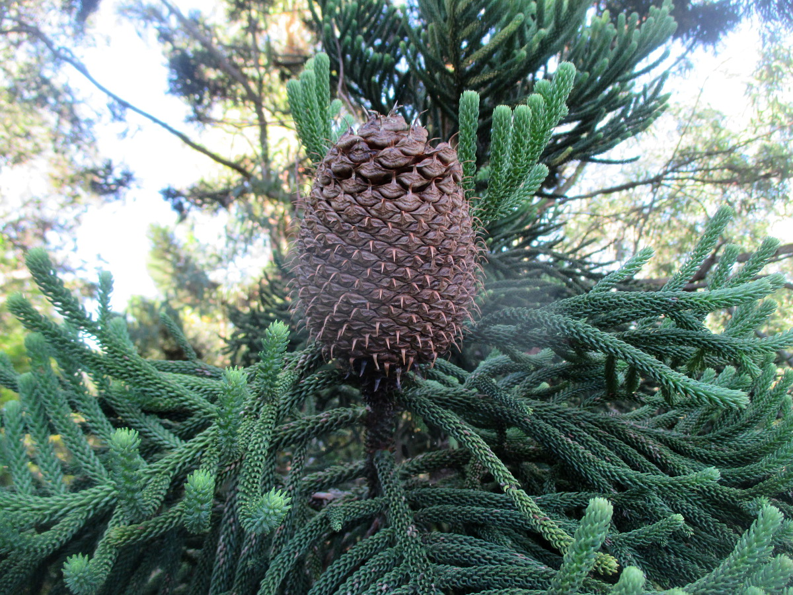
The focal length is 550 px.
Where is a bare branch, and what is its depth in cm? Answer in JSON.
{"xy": [123, 102], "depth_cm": 159.5}
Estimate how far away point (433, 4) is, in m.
0.64
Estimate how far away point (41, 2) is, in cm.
160.9
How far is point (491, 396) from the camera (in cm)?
47.7
